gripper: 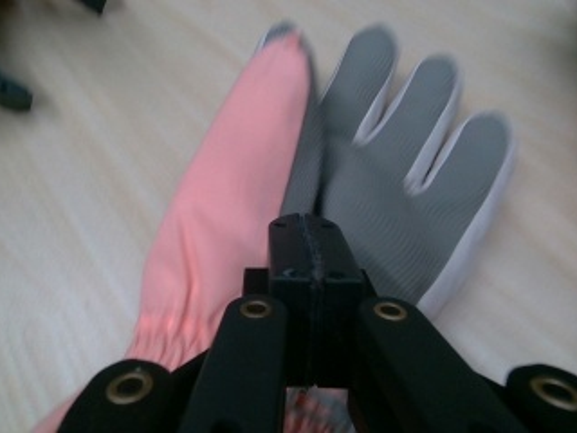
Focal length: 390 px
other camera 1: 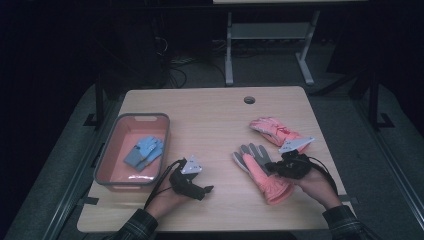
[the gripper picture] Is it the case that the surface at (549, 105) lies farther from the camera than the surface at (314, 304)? Yes
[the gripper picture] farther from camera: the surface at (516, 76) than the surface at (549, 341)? Yes
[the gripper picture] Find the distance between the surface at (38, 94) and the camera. 21.2 cm
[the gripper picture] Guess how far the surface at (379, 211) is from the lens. 14.9 cm
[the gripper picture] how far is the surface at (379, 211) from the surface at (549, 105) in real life 11.0 cm
